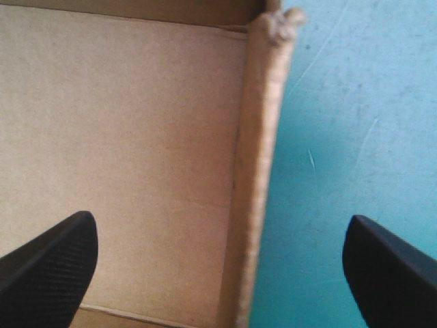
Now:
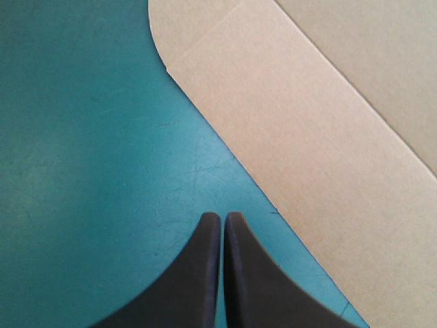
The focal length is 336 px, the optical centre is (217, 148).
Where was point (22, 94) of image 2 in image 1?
out of view
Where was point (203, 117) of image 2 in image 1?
out of view
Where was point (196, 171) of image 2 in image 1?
out of view
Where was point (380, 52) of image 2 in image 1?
out of view
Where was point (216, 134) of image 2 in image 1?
out of view
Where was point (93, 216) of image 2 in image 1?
out of view
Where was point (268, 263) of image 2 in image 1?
on the gripper
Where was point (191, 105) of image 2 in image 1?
out of view
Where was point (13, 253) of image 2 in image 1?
out of view
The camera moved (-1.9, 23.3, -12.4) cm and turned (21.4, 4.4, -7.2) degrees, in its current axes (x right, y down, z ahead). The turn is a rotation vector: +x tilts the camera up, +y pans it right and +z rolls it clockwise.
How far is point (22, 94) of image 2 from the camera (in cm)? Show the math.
Same point in image 1: out of view, so can't triangulate
Depth by eye ≈ 28.2 cm
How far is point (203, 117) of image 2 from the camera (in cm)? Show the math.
Same point in image 1: out of view, so can't triangulate
Depth by eye ≈ 27.0 cm
